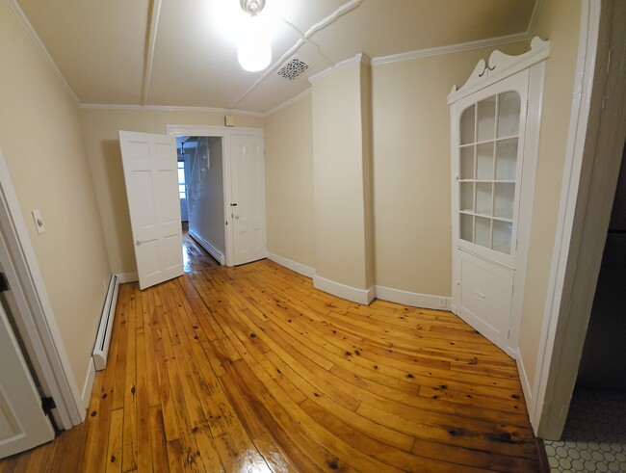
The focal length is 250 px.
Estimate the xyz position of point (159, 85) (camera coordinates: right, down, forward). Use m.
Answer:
(-1.79, -1.76, 2.86)

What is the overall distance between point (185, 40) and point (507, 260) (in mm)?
3122

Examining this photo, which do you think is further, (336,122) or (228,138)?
(228,138)

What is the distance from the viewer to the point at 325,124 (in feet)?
9.34

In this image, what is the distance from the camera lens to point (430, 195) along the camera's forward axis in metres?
2.45

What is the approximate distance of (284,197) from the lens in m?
4.02

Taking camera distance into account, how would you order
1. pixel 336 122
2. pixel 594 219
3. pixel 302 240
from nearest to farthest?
pixel 594 219, pixel 336 122, pixel 302 240

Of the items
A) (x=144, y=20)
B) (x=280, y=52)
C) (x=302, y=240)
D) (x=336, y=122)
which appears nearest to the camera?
(x=144, y=20)

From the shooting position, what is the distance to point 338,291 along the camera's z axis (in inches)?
119

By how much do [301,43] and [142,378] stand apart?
300 cm

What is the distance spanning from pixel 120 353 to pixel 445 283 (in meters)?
3.10

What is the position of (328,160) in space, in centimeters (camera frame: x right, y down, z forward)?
(19, -89, 287)

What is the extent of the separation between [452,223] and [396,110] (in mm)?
1261

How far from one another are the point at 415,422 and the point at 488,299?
4.13 ft

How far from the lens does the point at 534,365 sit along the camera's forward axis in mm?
1454

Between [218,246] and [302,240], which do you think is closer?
[302,240]

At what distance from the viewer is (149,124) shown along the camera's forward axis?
360cm

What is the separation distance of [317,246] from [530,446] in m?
2.43

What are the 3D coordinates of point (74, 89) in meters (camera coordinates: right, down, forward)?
(-2.72, -1.68, 2.80)

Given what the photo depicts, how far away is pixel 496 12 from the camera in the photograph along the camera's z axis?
1.75 m

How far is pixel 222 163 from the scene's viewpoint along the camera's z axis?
4.00 metres

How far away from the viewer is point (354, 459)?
1.24 meters

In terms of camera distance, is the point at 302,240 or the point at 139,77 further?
the point at 302,240
